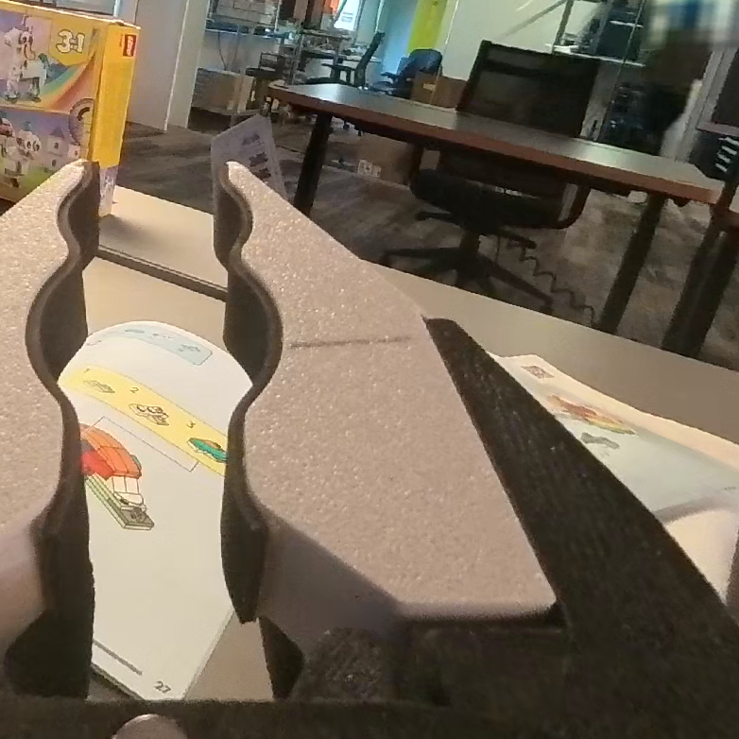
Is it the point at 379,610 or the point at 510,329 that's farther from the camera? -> point at 510,329
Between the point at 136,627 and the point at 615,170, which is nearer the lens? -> point at 136,627
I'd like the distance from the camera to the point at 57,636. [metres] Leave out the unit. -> 0.193
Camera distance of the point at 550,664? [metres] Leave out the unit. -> 0.070
